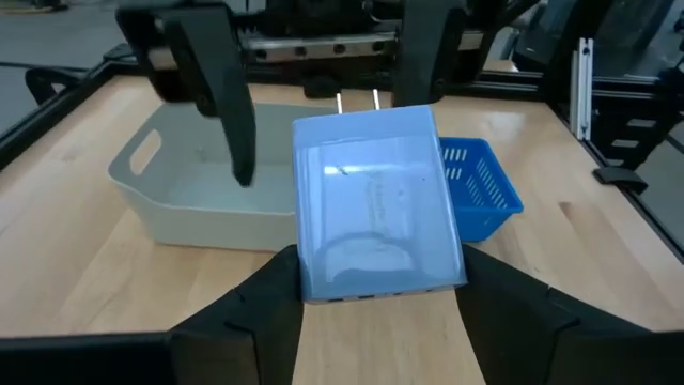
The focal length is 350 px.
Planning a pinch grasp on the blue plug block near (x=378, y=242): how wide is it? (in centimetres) 4.4
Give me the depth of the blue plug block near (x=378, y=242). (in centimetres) 9.7
